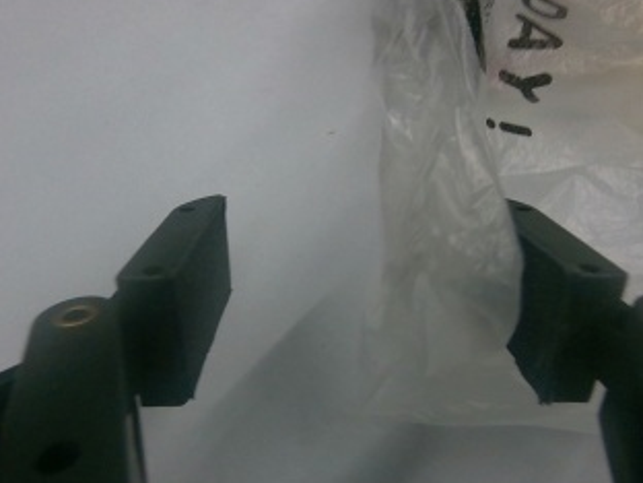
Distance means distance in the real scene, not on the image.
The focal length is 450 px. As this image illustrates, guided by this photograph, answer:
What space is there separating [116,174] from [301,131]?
7.1 centimetres

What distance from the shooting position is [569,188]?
14.7cm

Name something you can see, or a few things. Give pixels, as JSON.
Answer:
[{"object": "bag", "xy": [442, 250]}]

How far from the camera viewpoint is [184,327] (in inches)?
3.06

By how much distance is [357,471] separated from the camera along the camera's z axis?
10.7 centimetres

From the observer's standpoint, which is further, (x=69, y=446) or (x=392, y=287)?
(x=392, y=287)

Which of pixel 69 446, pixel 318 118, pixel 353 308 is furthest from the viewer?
pixel 318 118

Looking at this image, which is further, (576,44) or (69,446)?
(576,44)

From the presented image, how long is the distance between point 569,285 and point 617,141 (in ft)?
0.398

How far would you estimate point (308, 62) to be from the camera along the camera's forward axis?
0.647 feet

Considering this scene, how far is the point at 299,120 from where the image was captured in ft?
0.575

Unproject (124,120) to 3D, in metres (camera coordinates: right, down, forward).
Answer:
(-0.080, -0.049, 0.181)

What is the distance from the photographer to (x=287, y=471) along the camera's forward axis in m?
0.108

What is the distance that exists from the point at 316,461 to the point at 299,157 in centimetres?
10.0

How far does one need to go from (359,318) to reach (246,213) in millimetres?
56

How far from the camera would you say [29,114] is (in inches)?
7.27

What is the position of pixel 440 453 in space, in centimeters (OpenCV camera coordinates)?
(2.9, 5.2, 11.0)

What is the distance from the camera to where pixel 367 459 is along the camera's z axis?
10.9 cm
